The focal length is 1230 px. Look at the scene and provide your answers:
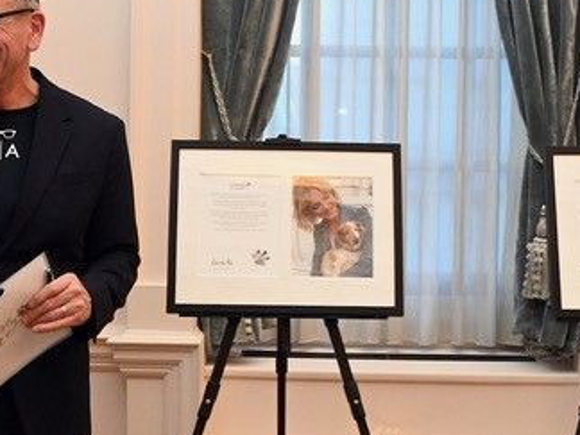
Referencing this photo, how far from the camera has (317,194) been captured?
3.41 m

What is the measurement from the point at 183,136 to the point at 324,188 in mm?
769

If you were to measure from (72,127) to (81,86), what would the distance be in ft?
5.30

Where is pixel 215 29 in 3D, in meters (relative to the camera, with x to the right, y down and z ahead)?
(-0.25, -0.63, 4.13)

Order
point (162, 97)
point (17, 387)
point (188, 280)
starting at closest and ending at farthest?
point (17, 387), point (188, 280), point (162, 97)

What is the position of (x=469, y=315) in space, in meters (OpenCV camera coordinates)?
(0.62, 0.34, 4.25)

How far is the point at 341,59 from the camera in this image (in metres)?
4.22

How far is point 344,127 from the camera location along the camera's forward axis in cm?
422

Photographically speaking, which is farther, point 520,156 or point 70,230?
point 520,156

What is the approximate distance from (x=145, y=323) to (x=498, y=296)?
47.7 inches

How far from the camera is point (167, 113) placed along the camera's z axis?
4.01 m

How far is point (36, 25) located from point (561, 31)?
2171mm

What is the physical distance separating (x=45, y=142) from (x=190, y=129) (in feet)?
5.28

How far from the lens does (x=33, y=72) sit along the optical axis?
101 inches

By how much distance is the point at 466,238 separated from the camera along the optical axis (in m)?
4.24

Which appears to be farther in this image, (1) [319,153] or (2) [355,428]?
(2) [355,428]

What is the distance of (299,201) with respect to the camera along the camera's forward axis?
3.40 m

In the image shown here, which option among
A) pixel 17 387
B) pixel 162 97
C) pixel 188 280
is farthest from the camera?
pixel 162 97

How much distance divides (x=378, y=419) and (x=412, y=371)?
20 cm

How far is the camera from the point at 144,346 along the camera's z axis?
3939 mm

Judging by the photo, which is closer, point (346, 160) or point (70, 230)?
point (70, 230)

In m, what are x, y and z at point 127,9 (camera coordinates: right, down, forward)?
(-0.53, -0.68, 4.05)

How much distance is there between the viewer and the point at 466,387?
13.5 feet
